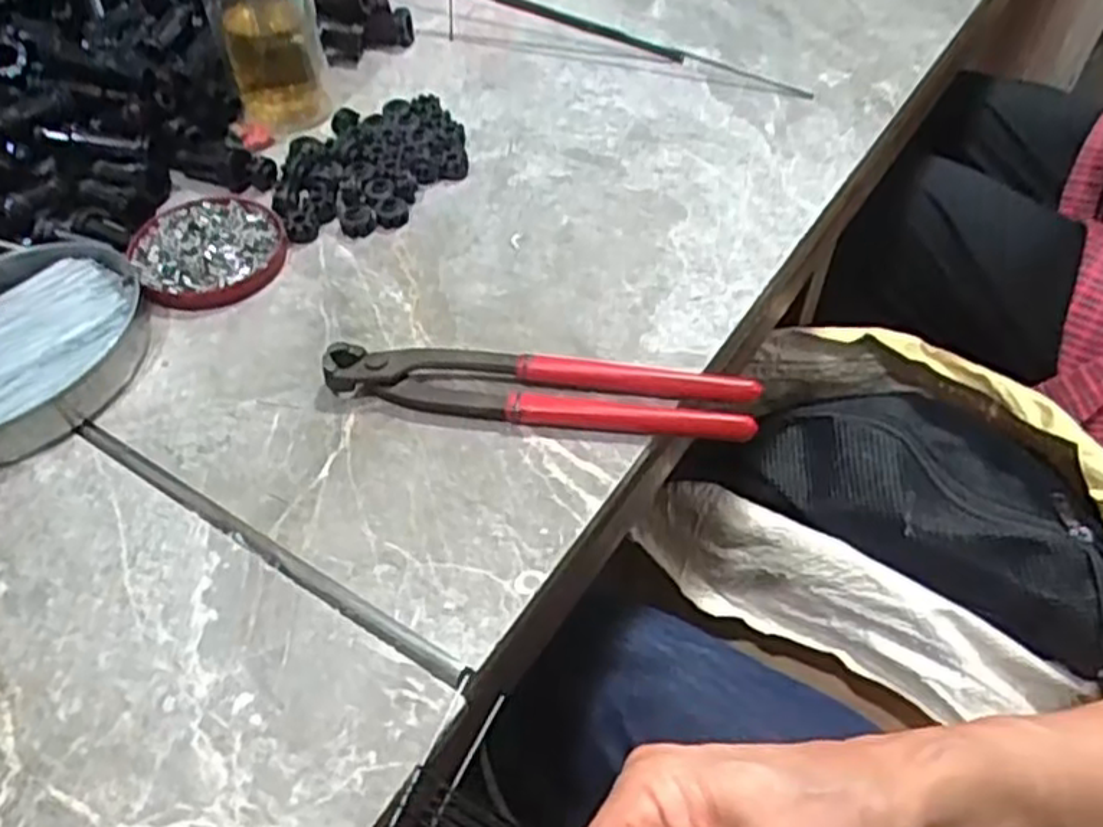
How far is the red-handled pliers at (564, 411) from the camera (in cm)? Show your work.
Edge pixels: (322, 375), (751, 416)
Actual size across the view ~ 20.6 cm
Size in pixels = sqrt((751 - 322)**2 + (416 - 375)**2) = 431 px
Focal length ~ 880 px
Depth = focal length * actual size / size in pixels = 880 * 20.6 / 431 = 42.1 cm
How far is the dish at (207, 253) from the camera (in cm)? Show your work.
Edge pixels: (126, 253), (287, 253)
Actual size across the view ~ 9.1 cm
Size in pixels = 287 - 126 = 161 px
Depth = focal length * actual size / size in pixels = 880 * 9.1 / 161 = 49.7 cm
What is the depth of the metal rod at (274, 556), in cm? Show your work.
Edge pixels: (83, 422), (467, 682)
Actual size across the view ~ 19.6 cm
Size in pixels = sqrt((467 - 83)**2 + (682 - 422)**2) = 464 px
Depth = focal length * actual size / size in pixels = 880 * 19.6 / 464 = 37.2 cm
